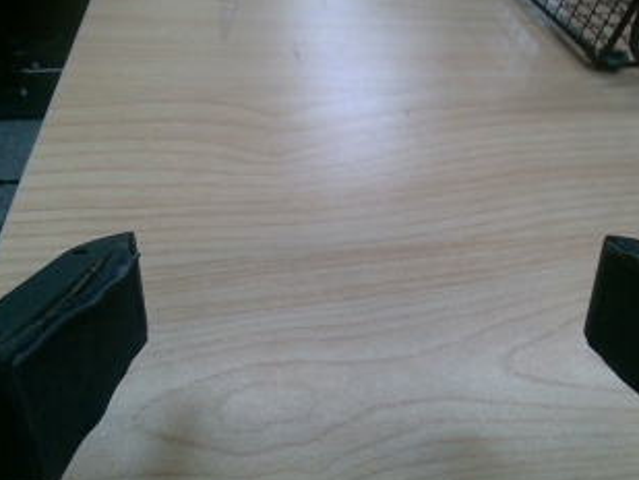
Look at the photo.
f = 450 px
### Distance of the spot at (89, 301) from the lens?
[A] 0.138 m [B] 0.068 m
B

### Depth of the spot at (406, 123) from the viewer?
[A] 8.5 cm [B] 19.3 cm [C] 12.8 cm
B

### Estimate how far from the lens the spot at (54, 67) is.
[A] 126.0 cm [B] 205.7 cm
A

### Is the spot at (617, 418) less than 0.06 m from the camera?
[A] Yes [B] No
B

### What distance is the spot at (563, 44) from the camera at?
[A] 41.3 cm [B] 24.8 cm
B

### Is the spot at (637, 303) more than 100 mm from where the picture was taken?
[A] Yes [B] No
B

